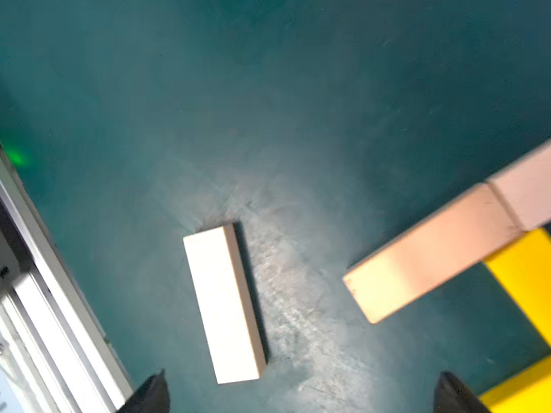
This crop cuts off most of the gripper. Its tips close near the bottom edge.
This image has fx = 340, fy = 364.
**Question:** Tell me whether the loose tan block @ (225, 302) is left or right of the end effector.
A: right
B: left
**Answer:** B

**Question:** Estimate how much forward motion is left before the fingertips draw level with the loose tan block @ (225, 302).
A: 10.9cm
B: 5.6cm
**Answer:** A

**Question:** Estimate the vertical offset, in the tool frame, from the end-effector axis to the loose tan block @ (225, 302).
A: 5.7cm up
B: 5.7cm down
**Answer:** B

